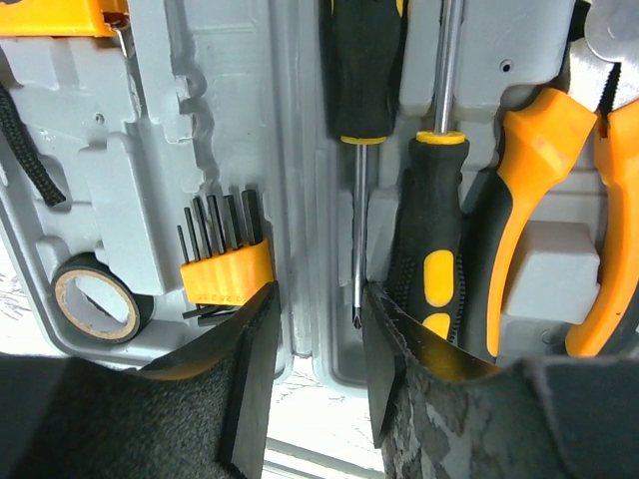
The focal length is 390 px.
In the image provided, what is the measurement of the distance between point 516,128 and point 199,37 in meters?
0.099

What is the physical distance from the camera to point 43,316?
17.8cm

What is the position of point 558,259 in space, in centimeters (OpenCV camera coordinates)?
(7.5, 0.5, 12.3)

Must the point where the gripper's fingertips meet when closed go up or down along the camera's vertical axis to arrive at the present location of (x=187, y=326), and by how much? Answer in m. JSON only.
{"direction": "down", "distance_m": 0.020}

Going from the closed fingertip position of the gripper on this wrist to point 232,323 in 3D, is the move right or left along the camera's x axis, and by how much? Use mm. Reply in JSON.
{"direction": "left", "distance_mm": 23}

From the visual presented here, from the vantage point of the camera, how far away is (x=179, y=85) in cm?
12.2

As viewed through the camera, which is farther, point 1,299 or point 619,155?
point 1,299

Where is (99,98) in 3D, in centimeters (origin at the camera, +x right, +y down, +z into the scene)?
(-7.5, -4.9, 13.0)

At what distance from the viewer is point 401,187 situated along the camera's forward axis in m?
0.123

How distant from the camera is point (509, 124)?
11.1cm

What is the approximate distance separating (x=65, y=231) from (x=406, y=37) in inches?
6.03

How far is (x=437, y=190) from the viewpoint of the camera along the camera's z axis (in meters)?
0.113

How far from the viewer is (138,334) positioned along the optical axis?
0.180 meters

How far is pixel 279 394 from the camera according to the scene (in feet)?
0.663

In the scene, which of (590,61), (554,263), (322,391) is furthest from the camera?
(322,391)

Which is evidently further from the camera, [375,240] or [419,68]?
[375,240]

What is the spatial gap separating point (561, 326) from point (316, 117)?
120 mm

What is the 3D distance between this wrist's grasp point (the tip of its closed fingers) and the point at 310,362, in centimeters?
5.6

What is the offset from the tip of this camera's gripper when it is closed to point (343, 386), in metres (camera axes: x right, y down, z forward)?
(0.009, 0.038, 0.006)

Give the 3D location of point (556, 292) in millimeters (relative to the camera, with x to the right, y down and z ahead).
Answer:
(78, 16, 129)

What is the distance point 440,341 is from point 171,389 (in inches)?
2.44

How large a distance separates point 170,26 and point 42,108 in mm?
62

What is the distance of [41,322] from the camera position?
0.178 m

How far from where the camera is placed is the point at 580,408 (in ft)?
0.104

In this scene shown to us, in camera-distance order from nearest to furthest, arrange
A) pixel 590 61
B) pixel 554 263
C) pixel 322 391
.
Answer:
pixel 590 61 < pixel 554 263 < pixel 322 391

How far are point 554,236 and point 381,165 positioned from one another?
0.061 metres

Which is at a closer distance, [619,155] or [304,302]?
[619,155]
